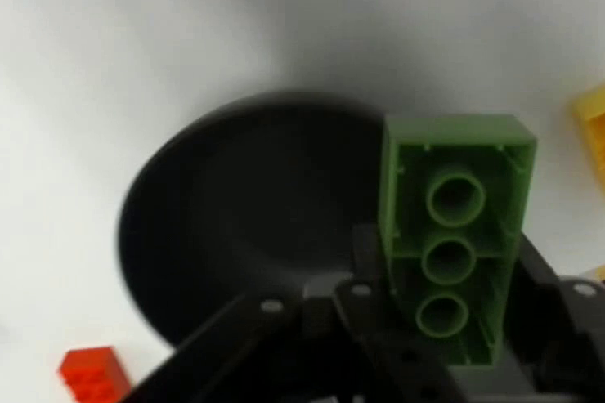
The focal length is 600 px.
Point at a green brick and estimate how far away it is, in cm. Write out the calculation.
Location: (456, 156)
Edges: (380, 229), (517, 244)
Size in pixels = sqrt((517 - 380)**2 + (244 - 229)**2) = 138 px
True size ~ 3.4 cm
Distance = focal length * true size / size in pixels = 600 * 3.4 / 138 = 14.8 cm
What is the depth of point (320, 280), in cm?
34.7
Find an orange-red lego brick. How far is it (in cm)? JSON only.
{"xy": [92, 373], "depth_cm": 38.5}
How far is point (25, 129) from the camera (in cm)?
31.4
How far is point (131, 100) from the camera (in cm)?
30.3
